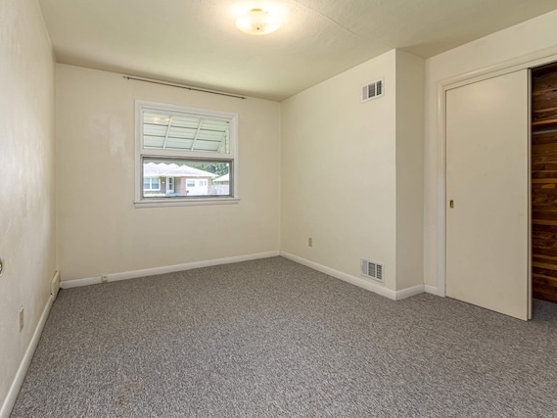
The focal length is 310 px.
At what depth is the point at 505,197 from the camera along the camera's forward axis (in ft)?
8.78

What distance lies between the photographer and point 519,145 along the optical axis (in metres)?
2.58

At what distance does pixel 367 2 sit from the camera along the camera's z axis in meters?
2.25

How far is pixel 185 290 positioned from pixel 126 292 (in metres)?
0.61

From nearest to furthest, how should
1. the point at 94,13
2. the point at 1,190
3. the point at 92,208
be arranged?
the point at 1,190 < the point at 94,13 < the point at 92,208

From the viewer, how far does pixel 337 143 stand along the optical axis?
376 centimetres

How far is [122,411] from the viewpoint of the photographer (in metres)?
1.54

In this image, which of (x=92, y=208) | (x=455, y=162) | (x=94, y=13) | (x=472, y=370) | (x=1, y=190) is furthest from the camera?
(x=92, y=208)

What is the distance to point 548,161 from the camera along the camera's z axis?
296 cm

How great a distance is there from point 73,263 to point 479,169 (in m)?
4.34

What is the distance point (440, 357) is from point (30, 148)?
313 centimetres

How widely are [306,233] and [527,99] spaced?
2.79 meters

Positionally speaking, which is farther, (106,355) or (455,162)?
(455,162)

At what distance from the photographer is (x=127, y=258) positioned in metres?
3.79

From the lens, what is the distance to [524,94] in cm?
255

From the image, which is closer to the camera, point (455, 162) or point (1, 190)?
point (1, 190)

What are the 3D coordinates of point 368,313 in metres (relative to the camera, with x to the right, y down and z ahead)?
(0.80, 0.93, 2.72)

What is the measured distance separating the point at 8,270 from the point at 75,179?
2.16 metres

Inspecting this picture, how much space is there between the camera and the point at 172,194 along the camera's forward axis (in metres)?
4.16

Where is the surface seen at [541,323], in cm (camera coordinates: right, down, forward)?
(216, 94, 251)

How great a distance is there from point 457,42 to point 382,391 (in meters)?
3.02

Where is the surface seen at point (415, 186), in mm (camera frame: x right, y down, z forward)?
(1428, -235, 3193)

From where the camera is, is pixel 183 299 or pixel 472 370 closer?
pixel 472 370
